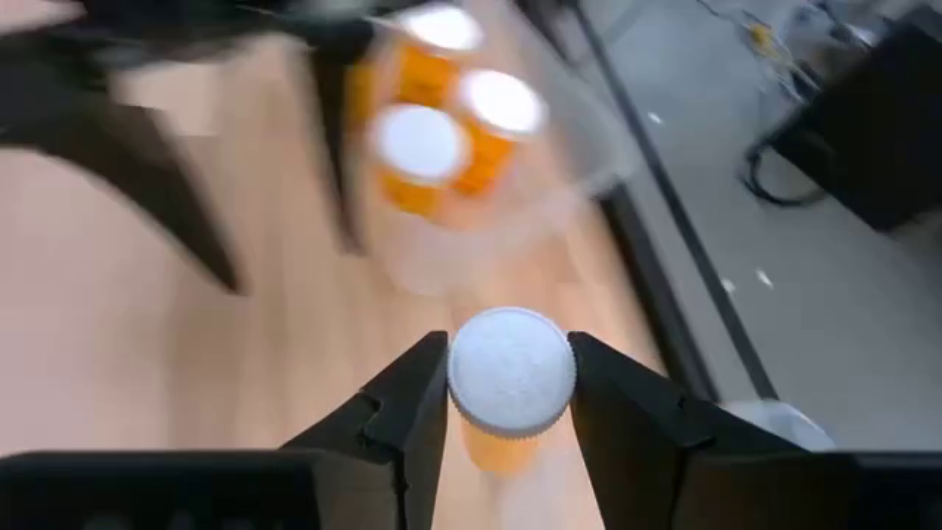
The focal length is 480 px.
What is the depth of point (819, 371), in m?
1.371
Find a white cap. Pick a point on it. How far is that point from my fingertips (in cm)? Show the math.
Where the fingertips would meet: pixel (513, 348), depth ≈ 10.9 cm
White cap: pixel (511, 368), depth ≈ 9.1 cm
Ahead = object depth - fingertip depth = 9.1 - 10.9 = -1.8 cm
Right of the fingertips ≈ -0.2 cm
Down from the fingertips ≈ 0.1 cm
Straight-line distance = √(ahead² + right² + down²) = √((-1.8)² + (-0.2)² + 0.1²) = 1.8 cm
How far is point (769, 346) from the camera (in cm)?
136.6
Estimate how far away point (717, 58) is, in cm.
210.7
